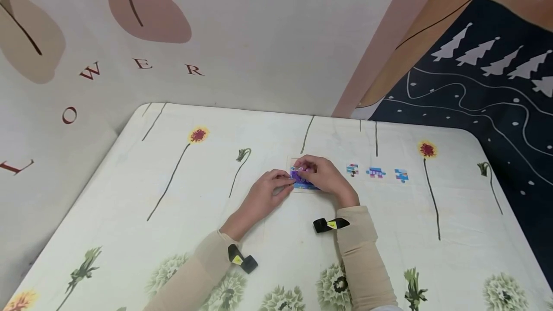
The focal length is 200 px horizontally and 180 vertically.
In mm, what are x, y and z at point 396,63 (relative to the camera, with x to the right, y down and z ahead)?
(234, -213, 425)

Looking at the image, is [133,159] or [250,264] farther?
[133,159]

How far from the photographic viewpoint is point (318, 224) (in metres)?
0.416

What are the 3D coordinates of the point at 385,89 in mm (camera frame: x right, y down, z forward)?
(245, -177, 496)

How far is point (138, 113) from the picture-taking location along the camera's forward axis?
0.591m

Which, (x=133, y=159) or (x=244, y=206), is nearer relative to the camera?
(x=244, y=206)

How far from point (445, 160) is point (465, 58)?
266 mm

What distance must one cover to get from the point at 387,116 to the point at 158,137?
2.096 ft

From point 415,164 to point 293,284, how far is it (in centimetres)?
43.2

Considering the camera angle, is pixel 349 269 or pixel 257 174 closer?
pixel 349 269

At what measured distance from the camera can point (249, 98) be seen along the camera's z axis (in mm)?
557

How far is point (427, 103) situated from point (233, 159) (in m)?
0.529

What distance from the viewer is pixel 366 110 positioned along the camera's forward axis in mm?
568

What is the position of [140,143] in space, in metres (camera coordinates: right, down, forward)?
(-0.379, -0.033, 0.538)

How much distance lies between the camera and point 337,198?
1.358 feet

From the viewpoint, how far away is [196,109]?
2.008 feet

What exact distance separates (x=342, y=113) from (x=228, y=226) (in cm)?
44.4

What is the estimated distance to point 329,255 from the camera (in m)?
0.418

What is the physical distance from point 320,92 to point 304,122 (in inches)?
4.35

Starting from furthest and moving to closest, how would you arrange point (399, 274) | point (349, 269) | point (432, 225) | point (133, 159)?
point (133, 159) > point (432, 225) > point (399, 274) > point (349, 269)

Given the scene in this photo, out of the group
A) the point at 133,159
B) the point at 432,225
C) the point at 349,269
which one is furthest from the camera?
the point at 133,159

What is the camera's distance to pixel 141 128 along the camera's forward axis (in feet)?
1.843

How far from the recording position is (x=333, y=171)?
17.18 inches
